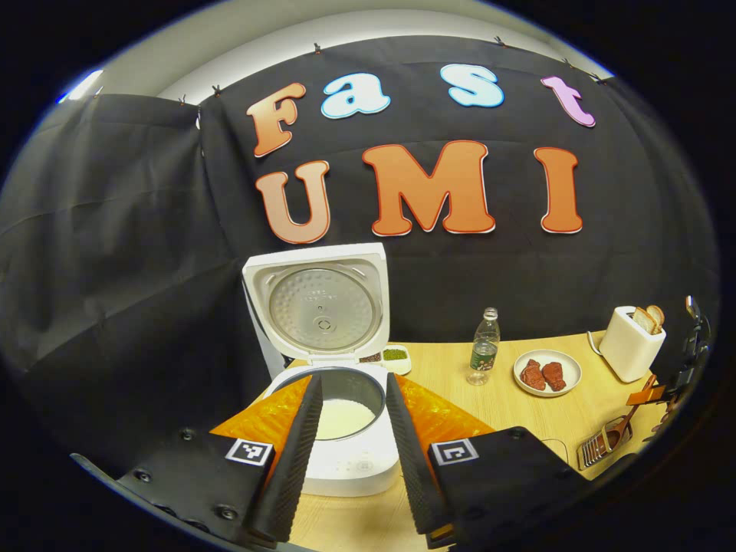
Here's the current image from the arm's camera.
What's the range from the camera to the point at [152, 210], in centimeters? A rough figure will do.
The depth is 60 centimeters.

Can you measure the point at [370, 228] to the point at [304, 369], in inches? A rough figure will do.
Roughly 20 inches in a straight line.

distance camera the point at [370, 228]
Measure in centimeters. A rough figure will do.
It's roughly 76 centimeters from the lens.

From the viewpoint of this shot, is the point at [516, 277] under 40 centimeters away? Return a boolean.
false

